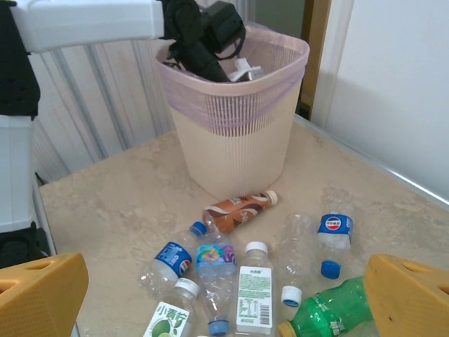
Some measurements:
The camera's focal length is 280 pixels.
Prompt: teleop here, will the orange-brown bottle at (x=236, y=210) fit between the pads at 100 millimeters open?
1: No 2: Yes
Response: 2

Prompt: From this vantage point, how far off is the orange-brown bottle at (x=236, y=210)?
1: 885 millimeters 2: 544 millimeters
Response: 2

